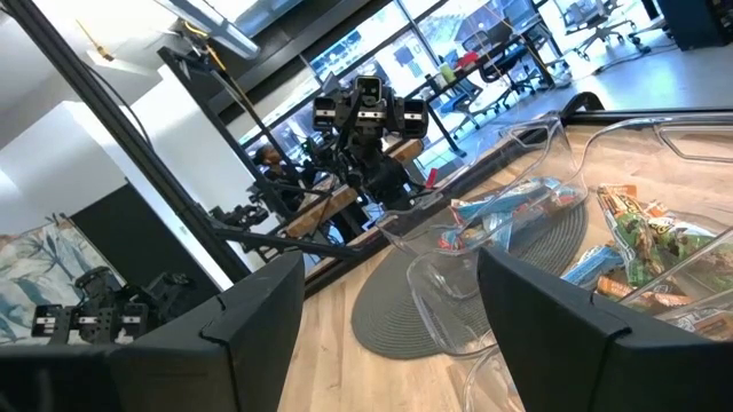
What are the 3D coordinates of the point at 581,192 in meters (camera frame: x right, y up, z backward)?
(0.283, 0.017, -0.490)

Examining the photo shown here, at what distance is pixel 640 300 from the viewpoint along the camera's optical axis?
28.8cm

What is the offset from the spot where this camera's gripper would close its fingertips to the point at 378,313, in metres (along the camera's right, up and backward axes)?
(0.008, -0.140, -0.447)

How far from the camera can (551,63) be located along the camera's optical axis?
3947mm

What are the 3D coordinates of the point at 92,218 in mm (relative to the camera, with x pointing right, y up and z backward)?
(-2079, -91, -2809)

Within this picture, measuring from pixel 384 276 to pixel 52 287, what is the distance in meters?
3.03

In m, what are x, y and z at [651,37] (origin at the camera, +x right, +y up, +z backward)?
(2.678, 1.588, -3.479)

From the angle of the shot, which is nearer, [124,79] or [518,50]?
[124,79]

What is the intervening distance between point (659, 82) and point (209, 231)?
3.27m

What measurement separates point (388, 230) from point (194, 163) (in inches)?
117.05

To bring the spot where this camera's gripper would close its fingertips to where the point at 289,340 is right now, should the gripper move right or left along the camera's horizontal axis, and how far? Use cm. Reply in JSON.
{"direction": "left", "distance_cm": 2.9}

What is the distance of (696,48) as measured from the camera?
2.81 meters

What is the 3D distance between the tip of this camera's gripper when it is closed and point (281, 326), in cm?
4.0

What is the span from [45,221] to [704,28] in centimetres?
520.3

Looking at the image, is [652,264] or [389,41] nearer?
[652,264]

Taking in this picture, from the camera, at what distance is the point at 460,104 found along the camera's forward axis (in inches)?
156.85

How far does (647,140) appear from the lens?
50.9cm

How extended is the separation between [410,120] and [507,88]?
3.81 m

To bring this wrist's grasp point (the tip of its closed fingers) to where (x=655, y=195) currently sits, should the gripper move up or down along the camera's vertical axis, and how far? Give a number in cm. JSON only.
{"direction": "up", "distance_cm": 3.0}

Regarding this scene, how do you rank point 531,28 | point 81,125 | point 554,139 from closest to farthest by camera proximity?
point 554,139 → point 81,125 → point 531,28

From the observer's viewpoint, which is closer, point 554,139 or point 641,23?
point 554,139

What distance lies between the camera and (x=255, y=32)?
12.315 feet

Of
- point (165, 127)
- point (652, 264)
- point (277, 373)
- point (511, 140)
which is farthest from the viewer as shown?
point (165, 127)

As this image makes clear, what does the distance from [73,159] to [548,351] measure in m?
3.65

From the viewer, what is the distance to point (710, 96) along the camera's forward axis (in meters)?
2.11

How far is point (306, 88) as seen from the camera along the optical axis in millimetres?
3904

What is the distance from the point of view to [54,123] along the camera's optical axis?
2.83 metres
